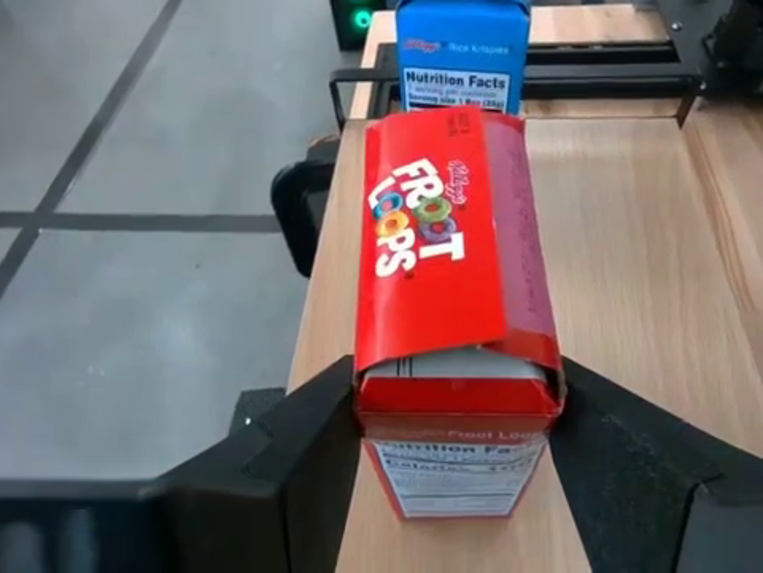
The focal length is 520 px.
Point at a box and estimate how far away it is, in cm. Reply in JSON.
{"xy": [461, 37], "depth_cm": 16.0}
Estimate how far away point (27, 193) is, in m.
1.778
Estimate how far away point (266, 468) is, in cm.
6.1
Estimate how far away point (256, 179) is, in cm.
174.5
